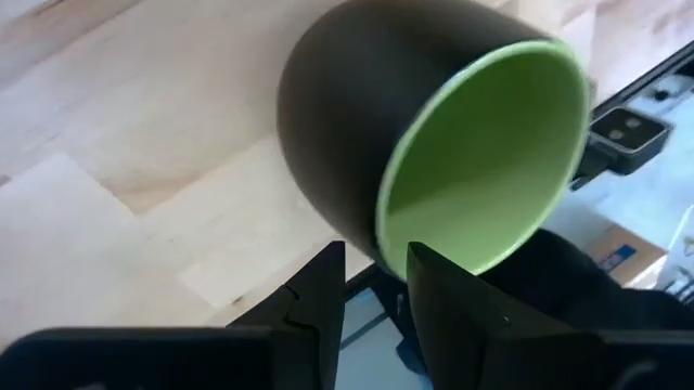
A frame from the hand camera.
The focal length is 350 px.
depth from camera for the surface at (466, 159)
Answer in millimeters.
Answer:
Looks like 163 mm.
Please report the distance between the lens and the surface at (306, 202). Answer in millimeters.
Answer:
230 mm or so.
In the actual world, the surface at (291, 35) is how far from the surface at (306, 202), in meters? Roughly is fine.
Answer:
Just about 0.10 m.
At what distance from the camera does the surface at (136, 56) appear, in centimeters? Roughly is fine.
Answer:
Approximately 15 cm.
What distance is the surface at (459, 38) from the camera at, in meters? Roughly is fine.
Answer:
Its depth is about 0.10 m.
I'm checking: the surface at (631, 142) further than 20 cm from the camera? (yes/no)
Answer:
yes
